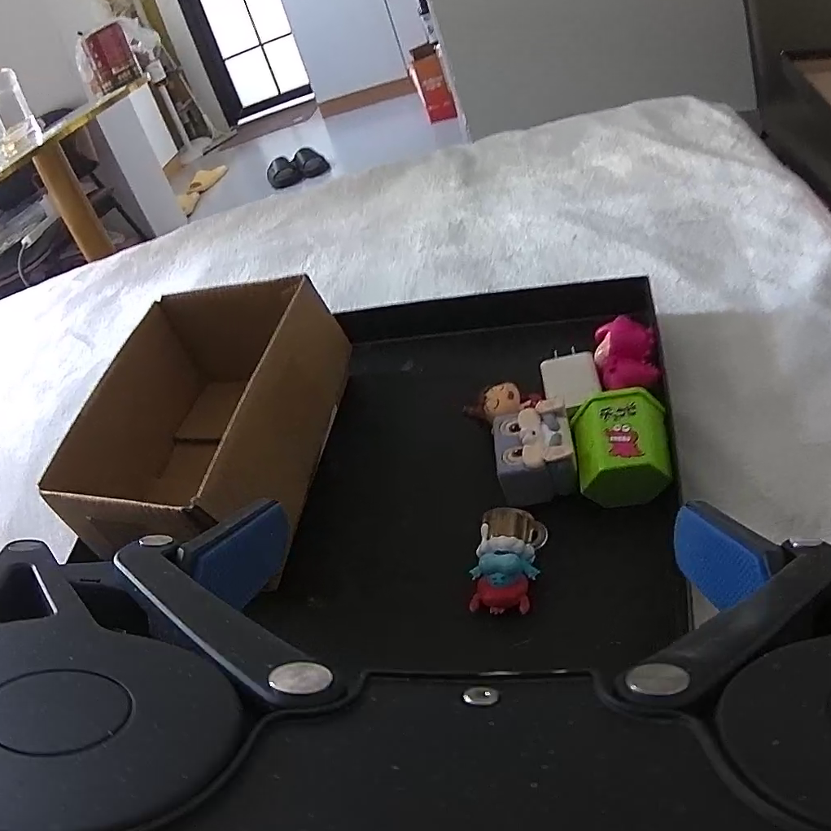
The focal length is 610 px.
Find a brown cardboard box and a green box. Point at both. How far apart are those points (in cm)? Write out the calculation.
Brown cardboard box: at (213, 411), depth ≈ 46.4 cm
Green box: at (620, 430), depth ≈ 31.8 cm
Gap in the image plane ≈ 29.4 cm
Depth gap = 46.4 - 31.8 = 14.6 cm
Total distance = √(gap in the image plane² + depth gap²) = √(29.4² + 14.6²) = 32.8 cm
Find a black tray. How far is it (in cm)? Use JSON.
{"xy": [376, 588], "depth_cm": 32.7}
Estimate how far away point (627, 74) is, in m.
1.592
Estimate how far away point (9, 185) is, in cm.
137.3
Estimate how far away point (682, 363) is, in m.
0.402
